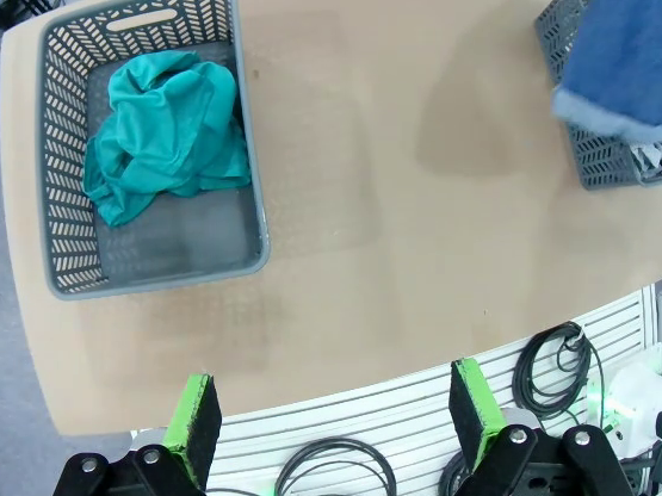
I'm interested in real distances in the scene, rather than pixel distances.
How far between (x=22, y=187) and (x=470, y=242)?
23.30 inches

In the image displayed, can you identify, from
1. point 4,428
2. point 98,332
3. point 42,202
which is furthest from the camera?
point 4,428

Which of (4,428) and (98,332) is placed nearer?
(98,332)

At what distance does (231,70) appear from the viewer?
19.24 inches

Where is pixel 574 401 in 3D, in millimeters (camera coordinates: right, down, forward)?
(462, 292, 691)

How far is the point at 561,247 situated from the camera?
1.800ft

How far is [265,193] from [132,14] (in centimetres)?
26.1

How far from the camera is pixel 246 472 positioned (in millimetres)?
628

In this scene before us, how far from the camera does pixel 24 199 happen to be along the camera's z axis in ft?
1.51

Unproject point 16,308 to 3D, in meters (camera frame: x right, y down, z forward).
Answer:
(-1.114, 0.221, 1.231)

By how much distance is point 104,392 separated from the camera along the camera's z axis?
1.547ft

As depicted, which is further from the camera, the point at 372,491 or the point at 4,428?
the point at 4,428

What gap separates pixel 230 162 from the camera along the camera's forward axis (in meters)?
0.45

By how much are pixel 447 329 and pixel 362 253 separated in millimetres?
148

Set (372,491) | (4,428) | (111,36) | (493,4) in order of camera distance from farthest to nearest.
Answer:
1. (4,428)
2. (372,491)
3. (493,4)
4. (111,36)

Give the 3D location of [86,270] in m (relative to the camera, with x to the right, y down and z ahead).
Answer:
(-0.272, 0.026, 0.427)

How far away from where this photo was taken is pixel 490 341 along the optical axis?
21.02 inches

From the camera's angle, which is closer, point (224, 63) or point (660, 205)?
point (224, 63)

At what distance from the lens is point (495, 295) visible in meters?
0.54

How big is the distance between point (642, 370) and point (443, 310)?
55.0cm

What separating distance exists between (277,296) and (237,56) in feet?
0.89

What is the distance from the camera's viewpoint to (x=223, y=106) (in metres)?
0.41
